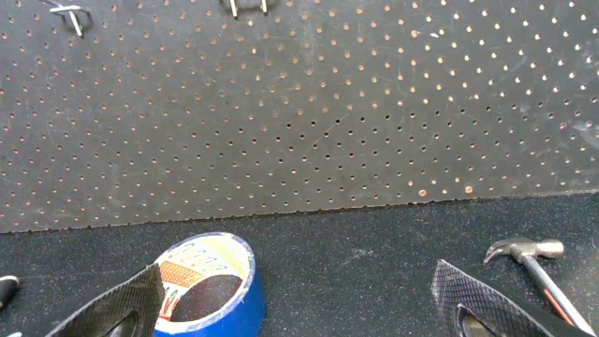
Suppose the picture were reflected as in a mirror. Where would the hammer seen at 520,247 sit relative to the gripper, right or left?
A. right
B. left
Answer: B
To put a marker next to the hammer seen at 520,247 on the side farthest from the tape roll seen at 229,302, should it go on the left or right of the hammer seen at 520,247 in the photo?
A. left
B. right
Answer: B
Reading the image line by line, starting at the top like a page of text, which of the tape roll seen at 229,302 or the hammer seen at 520,247 comes earlier?
A. the hammer
B. the tape roll
Answer: A
